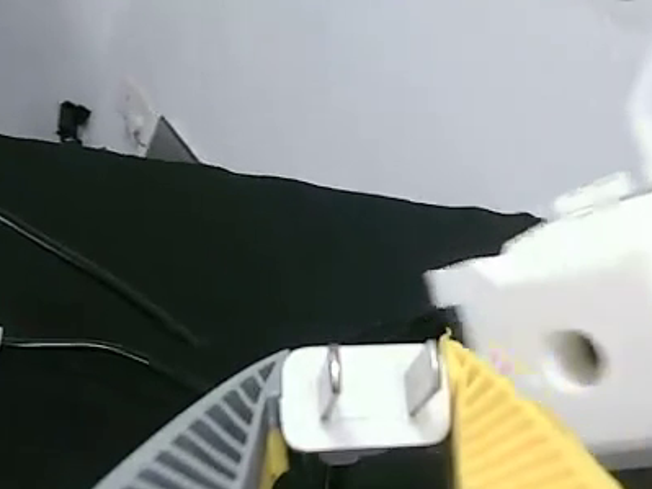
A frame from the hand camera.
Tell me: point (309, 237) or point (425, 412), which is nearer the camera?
point (425, 412)
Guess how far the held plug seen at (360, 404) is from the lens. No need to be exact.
about 11cm
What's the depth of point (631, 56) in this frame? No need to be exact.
about 74cm
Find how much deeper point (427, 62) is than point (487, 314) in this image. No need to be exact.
about 77cm
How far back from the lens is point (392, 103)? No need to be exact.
about 95cm
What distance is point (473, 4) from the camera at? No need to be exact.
about 87cm
